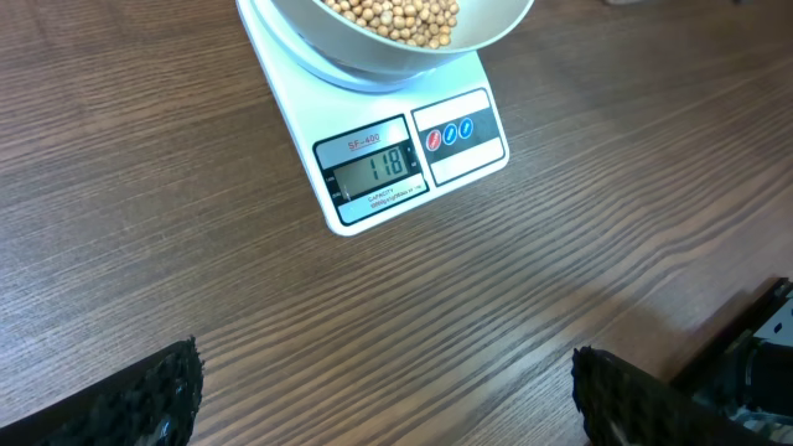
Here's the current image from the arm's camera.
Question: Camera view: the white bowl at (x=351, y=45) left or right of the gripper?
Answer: Relative to my fingers, the white bowl is on my left.

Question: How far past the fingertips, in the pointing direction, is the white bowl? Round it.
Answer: Along where the gripper points, the separation between its tips and the white bowl is 14 cm.

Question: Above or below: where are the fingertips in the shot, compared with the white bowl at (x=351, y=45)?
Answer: In the shot, the fingertips are below the white bowl at (x=351, y=45).

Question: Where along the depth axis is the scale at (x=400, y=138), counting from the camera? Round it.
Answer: The scale sits 27 cm from the camera.

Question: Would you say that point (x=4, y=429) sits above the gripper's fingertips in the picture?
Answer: No.

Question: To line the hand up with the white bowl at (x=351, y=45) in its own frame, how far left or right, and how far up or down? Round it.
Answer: In the end effector's frame, pointing the fingers straight at the white bowl at (x=351, y=45) calls for a shift of 2 cm to the left and 6 cm up.

